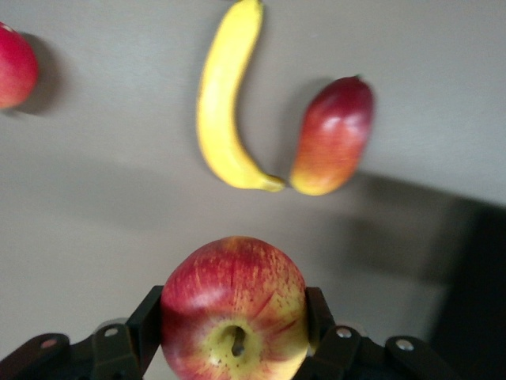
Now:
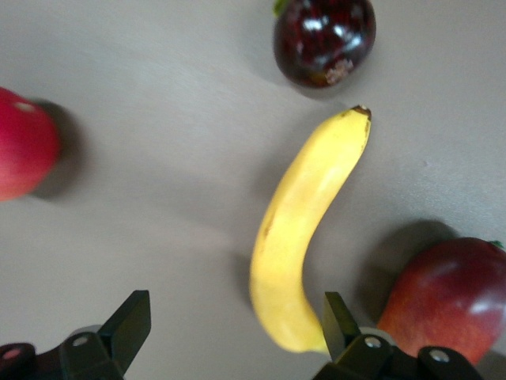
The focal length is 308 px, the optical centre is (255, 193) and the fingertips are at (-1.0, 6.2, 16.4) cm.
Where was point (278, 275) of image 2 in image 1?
[215, 125]
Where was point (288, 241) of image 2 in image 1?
[219, 99]
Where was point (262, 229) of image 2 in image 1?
[198, 93]
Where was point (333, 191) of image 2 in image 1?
[243, 58]
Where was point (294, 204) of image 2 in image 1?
[217, 72]
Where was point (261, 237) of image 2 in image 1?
[198, 99]
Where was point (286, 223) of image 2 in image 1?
[214, 86]
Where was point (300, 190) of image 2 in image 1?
[219, 61]
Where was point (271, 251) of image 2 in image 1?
[207, 107]
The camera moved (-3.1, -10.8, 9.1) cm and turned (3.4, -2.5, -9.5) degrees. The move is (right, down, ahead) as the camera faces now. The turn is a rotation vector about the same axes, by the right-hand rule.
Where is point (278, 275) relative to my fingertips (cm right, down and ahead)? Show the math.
Same point in image 1: (215, 125)
Lens distortion: small
Corrected for the turn = (215, 125) rotated by (-3.4, 2.5, 9.5) degrees = (239, 140)
Shift in y = 140 − 275 = -135 px
Pixels from centre = 140 − 193 = -53 px
Depth = (focal length × move down − pixels from centre × move ahead) / shift = (308 × (-10.8) − (-53) × 9.1) / (-135) = (-3326.4 − (-482.3)) / (-135) = -2844.1 / (-135) = 21.1 cm
Right of the camera = (x − centre x) × depth / focal length = (278 − 255) × 21.1 / 308 = 1.6 cm
Down from the camera = (y − centre y) × depth / focal length = (275 − 193) × 21.1 / 308 = 5.6 cm
Offset = (right, down, depth) − fingertips = (1.6, 5.6, 21.1) − (-1.0, 6.2, 16.4) = (2.6, -0.6, 4.7) cm
Would closing now pinch that exact spot? no
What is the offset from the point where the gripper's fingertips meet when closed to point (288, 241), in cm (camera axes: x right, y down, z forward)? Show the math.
Same point in image 1: (219, 99)
Lens distortion: small
Corrected for the turn = (219, 99) rotated by (-3.4, 2.5, 9.5) degrees = (247, 115)
Shift in y = 115 − 241 = -126 px
Pixels from centre = 115 − 193 = -78 px
Depth = (focal length × move down − pixels from centre × move ahead) / shift = (308 × (-10.8) − (-78) × 9.1) / (-126) = (-3326.4 − (-709.8)) / (-126) = -2616.6 / (-126) = 20.8 cm
Right of the camera = (x − centre x) × depth / focal length = (288 − 255) × 20.8 / 308 = 2.2 cm
Down from the camera = (y − centre y) × depth / focal length = (241 − 193) × 20.8 / 308 = 3.2 cm
Offset = (right, down, depth) − fingertips = (2.2, 3.2, 20.8) − (-1.0, 6.2, 16.4) = (3.2, -3.0, 4.4) cm
Would closing now pinch that exact spot? no
